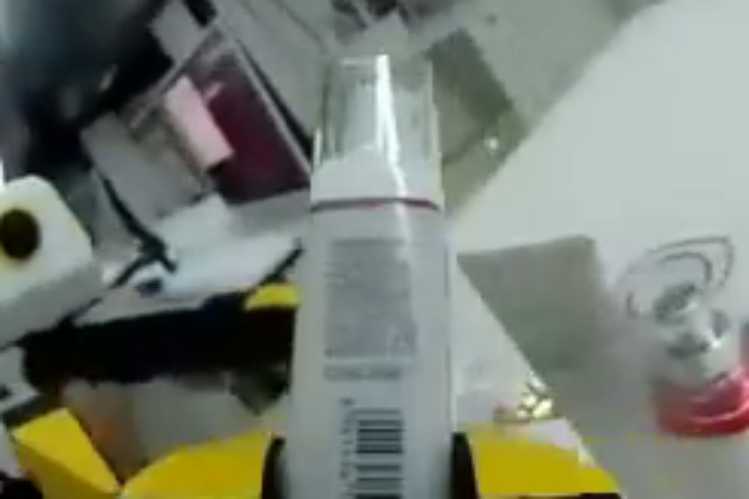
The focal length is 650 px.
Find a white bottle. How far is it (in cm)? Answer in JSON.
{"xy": [366, 457], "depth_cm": 9.6}
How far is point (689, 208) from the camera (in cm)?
49.4
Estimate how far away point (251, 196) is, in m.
0.915
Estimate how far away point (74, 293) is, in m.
0.256
